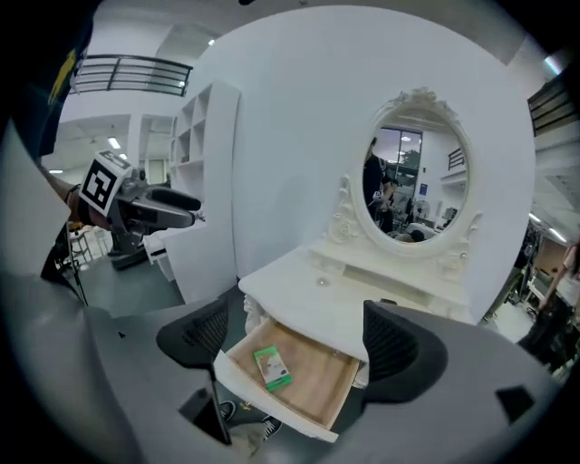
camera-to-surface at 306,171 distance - 29.2 inches
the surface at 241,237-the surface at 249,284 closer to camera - the surface at 249,284
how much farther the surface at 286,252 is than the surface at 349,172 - 15.2 inches
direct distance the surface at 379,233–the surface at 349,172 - 12.2 inches
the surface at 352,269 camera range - 22.7 inches
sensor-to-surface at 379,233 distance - 22.1 inches
